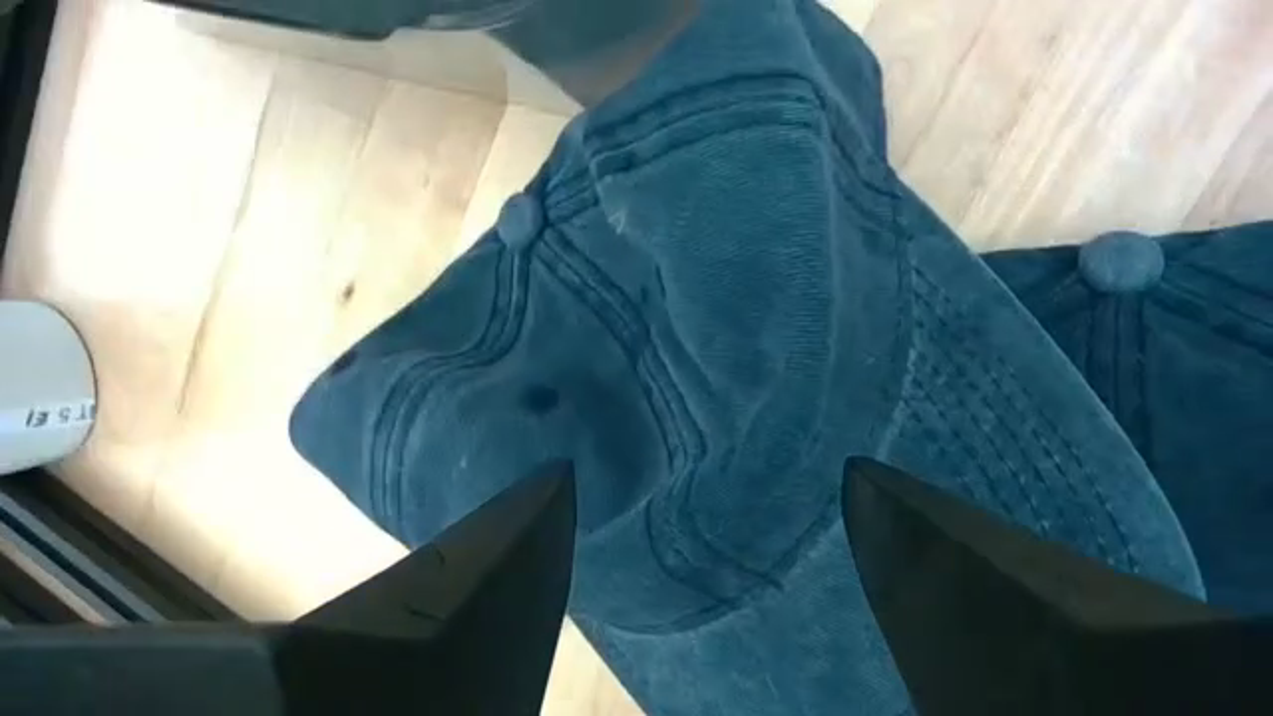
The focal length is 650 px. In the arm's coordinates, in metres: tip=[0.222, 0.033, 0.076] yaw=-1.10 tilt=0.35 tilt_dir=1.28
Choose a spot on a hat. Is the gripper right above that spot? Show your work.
Hat: at (719, 321)
Spot straight below the gripper: (726, 439)
Offset right in the picture ≈ -0.002 m
Offset up in the picture ≈ 0.026 m
Picture right, in the arm's axes = (cos(yaw), sin(yaw)) = (cos(-1.10), sin(-1.10)) = (0.454, -0.891)
Picture up, in the arm's axes = (-sin(yaw), cos(yaw)) = (0.891, 0.454)
Move = offset right · picture right + offset up · picture up = -0.002 · (0.454, -0.891) + 0.026 · (0.891, 0.454) = (0.022, 0.014) m
Target = tip + move = (0.222, 0.033) + (0.022, 0.014) = (0.244, 0.047) m
Distance to move = √(0.022² + 0.014²) = 0.026 m
Lined up (within 0.02 m)? 0.026 ≥ 0.02, so no
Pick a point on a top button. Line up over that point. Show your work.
Top button: at (1120, 259)
Spot straight below the gripper: (726, 439)
Offset right in the picture ≈ 0.090 m
Offset up in the picture ≈ 0.041 m
Picture right, in the arm's axes = (cos(yaw), sin(yaw)) = (cos(-1.10), sin(-1.10)) = (0.454, -0.891)
Picture up, in the arm's axes = (-sin(yaw), cos(yaw)) = (0.891, 0.454)
Move = offset right · picture right + offset up · picture up = 0.090 · (0.454, -0.891) + 0.041 · (0.891, 0.454) = (0.077, -0.062) m
Target = tip + move = (0.222, 0.033) + (0.077, -0.062) = (0.299, -0.029) m
Distance to move = √(0.077² + (-0.062)²) = 0.099 m
Lined up already (within 0.02 m)? 0.099 ≥ 0.02, so no
